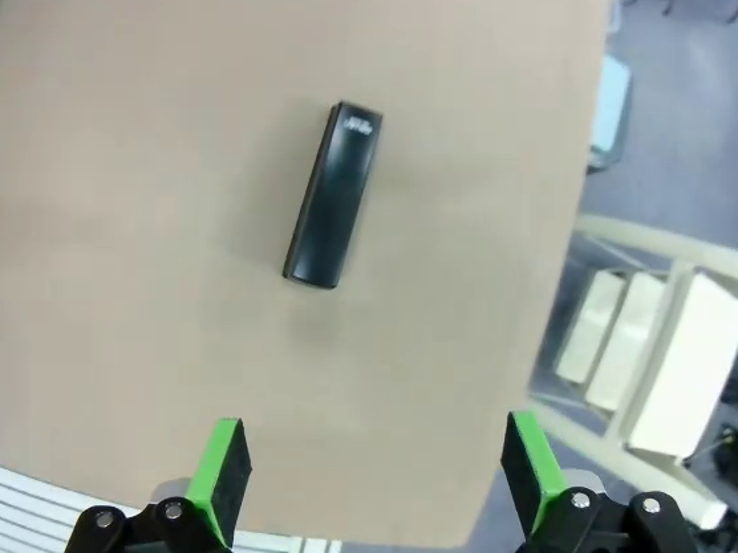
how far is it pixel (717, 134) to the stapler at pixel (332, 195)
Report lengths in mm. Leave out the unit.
1714
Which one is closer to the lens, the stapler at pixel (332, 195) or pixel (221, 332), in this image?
stapler at pixel (332, 195)
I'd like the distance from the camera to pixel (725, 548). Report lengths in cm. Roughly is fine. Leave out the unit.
127
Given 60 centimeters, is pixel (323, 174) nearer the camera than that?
yes
